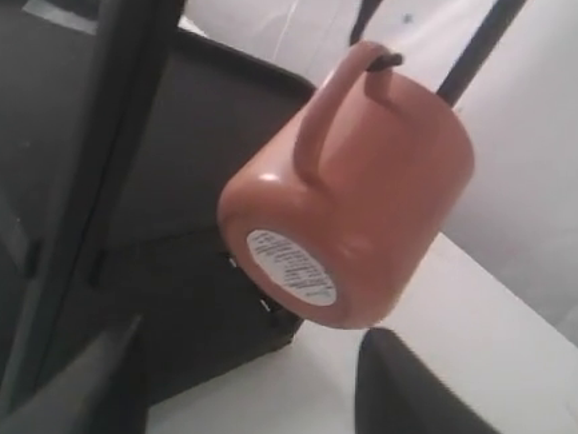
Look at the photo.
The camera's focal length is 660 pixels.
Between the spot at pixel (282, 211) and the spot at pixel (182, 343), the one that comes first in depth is the spot at pixel (282, 211).
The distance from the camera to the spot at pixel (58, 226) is 24.1 centimeters.
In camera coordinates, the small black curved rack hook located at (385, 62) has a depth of 26.1 centimeters.
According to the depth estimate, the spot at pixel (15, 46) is 35.8 centimeters from the camera.
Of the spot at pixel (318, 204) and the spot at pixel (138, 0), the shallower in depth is the spot at pixel (138, 0).
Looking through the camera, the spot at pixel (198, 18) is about 98.8 centimeters away.
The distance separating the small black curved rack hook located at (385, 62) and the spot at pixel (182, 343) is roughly 27.4 centimeters.
